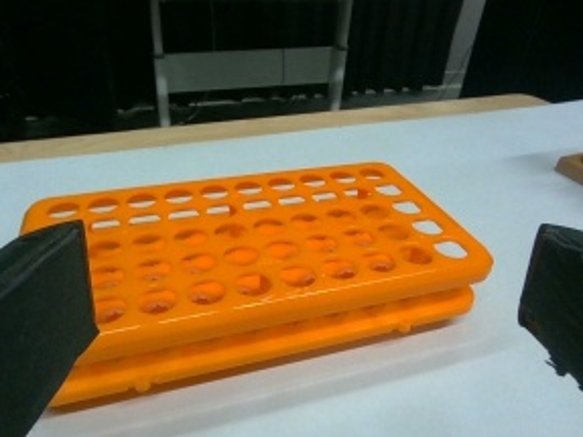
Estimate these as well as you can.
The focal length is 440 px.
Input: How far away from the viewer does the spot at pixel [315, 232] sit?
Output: I'd estimate 25.2 centimeters.
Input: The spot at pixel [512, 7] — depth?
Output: I'd say 136.1 centimeters.
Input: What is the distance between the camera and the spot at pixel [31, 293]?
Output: Estimated at 6.6 centimeters.
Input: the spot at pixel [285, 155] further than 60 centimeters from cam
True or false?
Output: False.
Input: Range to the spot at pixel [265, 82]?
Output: Maybe 186.3 centimeters.
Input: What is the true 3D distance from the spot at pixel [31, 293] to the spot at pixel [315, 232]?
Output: They're about 19.4 centimeters apart.
